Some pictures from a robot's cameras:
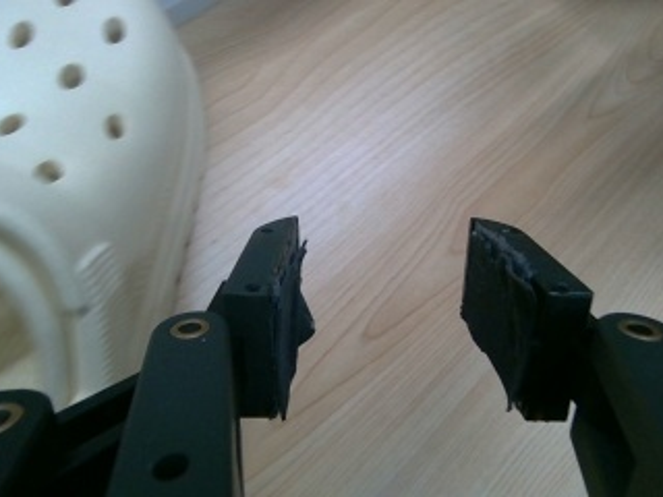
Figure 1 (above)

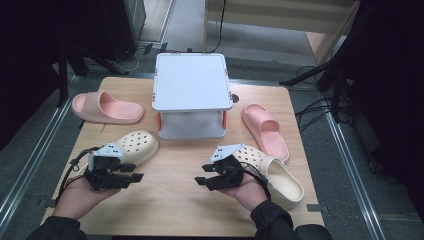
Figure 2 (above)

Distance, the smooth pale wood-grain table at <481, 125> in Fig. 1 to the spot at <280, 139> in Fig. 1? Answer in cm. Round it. 11 cm
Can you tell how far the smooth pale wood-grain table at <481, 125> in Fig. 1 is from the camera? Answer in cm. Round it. It's 24 cm away.
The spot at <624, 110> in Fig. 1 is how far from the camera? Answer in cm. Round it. Close to 26 cm.
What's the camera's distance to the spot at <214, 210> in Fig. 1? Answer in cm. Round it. Approximately 19 cm.
